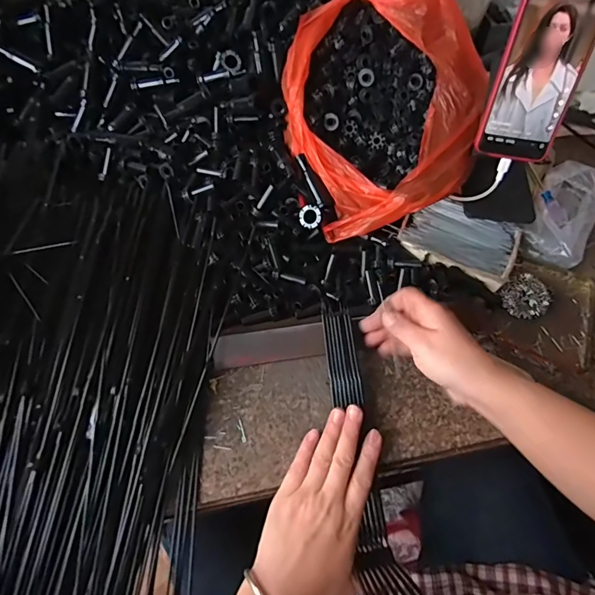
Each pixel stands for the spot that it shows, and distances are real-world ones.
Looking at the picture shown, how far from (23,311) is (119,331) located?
0.281 feet

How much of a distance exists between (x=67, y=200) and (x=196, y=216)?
0.460 feet

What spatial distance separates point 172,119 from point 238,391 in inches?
13.24

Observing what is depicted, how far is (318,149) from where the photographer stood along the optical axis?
17.51 inches

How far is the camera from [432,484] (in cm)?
56.1

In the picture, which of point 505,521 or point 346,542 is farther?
point 505,521

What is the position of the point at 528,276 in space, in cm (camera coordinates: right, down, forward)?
(26.4, -2.6, 45.7)

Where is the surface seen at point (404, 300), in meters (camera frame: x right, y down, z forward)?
(0.100, 0.001, 0.382)

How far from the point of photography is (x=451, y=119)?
423 millimetres

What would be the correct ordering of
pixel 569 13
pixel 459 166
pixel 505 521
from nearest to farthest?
1. pixel 569 13
2. pixel 459 166
3. pixel 505 521

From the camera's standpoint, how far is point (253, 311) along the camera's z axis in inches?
17.79

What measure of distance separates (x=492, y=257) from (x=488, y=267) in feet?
0.047

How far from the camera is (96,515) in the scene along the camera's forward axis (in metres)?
0.363

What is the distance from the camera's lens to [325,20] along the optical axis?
45.1 centimetres

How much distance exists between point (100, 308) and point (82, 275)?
0.136ft

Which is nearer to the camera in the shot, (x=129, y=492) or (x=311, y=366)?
(x=129, y=492)

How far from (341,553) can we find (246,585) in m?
0.075

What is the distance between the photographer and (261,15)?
0.518m

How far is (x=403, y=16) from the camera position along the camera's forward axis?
0.390 m

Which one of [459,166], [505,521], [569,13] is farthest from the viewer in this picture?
[505,521]

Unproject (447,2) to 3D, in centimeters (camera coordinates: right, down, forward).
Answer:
(15.4, -30.2, 39.6)

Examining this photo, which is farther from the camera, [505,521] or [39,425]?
[505,521]

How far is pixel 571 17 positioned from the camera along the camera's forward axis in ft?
1.127
